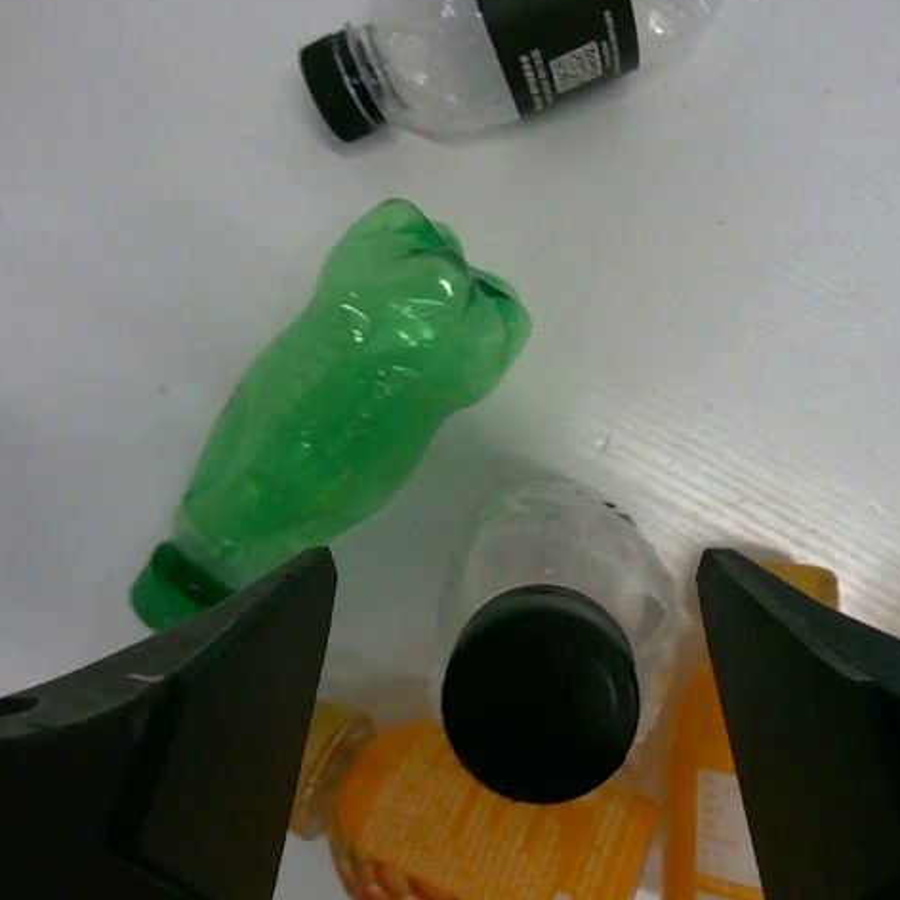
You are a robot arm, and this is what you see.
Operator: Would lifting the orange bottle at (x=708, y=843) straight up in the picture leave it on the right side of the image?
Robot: yes
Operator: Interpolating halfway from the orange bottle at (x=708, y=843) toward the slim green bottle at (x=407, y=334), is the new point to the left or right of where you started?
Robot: left
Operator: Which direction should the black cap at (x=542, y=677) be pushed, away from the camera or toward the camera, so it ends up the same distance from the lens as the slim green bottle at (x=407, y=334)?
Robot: away from the camera
